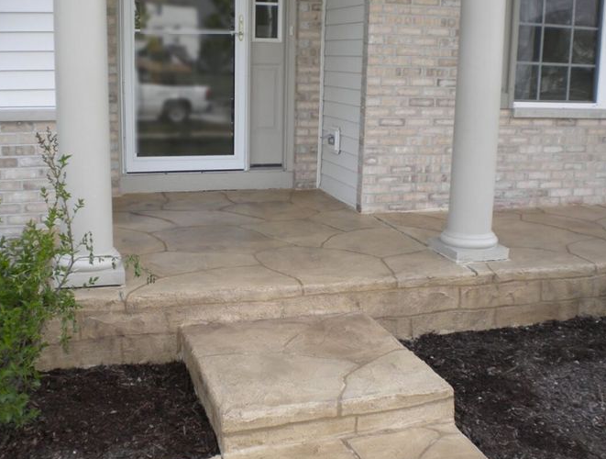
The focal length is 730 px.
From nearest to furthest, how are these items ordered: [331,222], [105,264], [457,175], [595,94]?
[105,264], [457,175], [331,222], [595,94]

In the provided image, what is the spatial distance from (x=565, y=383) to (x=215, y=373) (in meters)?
1.70

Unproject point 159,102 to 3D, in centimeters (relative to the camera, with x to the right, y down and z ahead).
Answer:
(-119, -105, 596)

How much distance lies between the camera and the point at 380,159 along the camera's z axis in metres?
5.40

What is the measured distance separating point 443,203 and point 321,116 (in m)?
1.30

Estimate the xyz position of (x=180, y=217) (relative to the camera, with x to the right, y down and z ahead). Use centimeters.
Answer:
(-88, -9, 516)

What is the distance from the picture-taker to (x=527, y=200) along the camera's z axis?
5935 millimetres

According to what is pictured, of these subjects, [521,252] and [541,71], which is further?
[541,71]

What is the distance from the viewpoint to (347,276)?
3.86 m

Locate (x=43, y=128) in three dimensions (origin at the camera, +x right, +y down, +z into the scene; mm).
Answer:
(-1537, -600, 4265)

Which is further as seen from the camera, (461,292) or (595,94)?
(595,94)

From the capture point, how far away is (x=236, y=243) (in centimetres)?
449

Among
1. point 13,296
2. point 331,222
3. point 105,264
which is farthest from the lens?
point 331,222

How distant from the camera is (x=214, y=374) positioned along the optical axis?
3.01 meters

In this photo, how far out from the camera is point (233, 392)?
2.85 meters

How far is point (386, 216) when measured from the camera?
540 cm

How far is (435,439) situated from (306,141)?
12.1 ft

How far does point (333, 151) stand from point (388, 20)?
1.18m

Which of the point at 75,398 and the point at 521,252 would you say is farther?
the point at 521,252

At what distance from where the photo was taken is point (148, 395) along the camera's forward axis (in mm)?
3250

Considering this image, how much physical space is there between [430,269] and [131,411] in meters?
1.81

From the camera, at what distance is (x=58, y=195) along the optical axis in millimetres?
3108

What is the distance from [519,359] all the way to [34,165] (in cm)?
297
